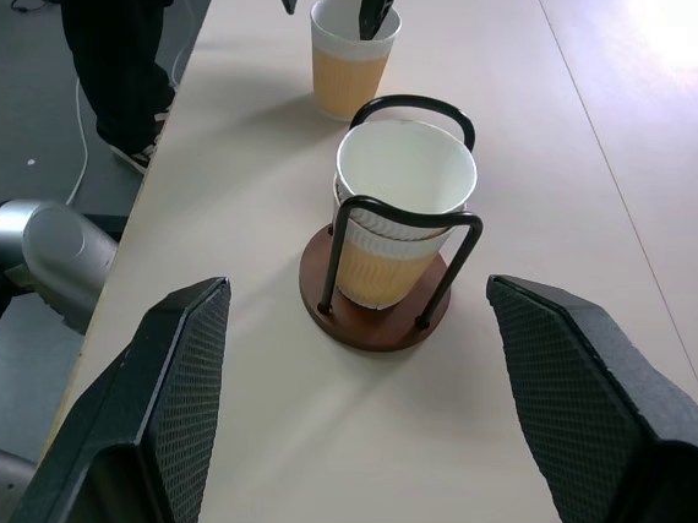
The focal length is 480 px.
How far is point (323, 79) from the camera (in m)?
0.404
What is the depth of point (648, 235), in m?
0.384
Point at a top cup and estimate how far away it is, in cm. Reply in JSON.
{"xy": [348, 64], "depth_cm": 38.1}
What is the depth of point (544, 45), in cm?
53.0
